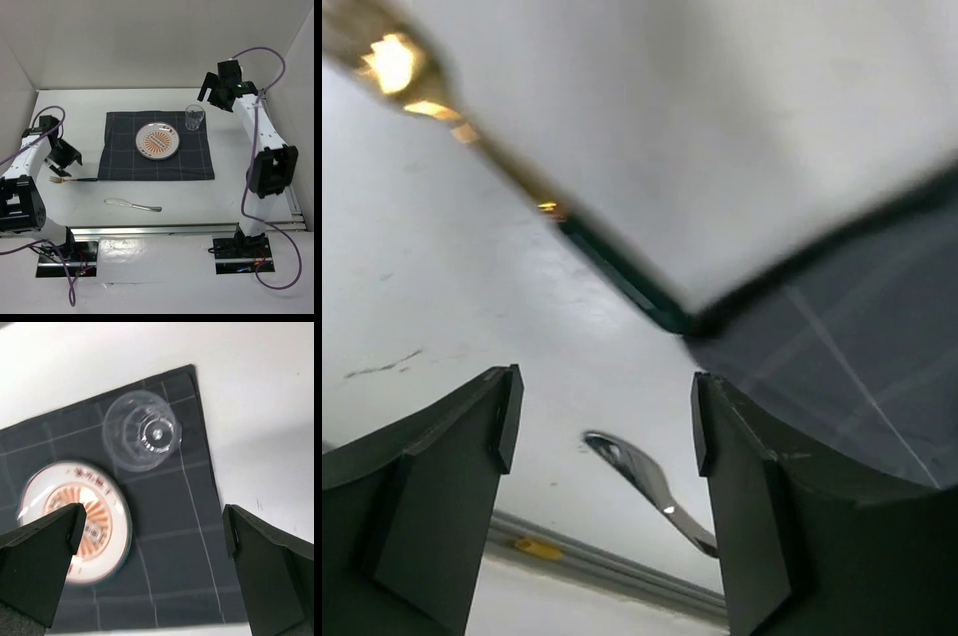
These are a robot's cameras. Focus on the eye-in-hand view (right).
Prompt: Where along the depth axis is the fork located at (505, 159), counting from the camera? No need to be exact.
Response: 19 centimeters

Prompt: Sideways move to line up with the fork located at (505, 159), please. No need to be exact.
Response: 4 centimeters to the left

